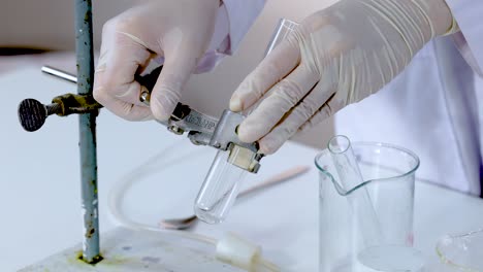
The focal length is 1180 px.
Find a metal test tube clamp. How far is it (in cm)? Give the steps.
Location: (195, 124)
Opposite edges: (44, 66), (261, 155)
Span in pixels = √((261 - 44)² + (155 - 66)²) = 235 px
Real span ≈ 20.0 cm
Distance = focal length × real span / span in pixels = 1180 × 20.0 / 235 = 100.4 cm
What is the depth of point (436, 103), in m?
1.239
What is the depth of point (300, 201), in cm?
119.5
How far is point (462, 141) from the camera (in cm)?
123.3
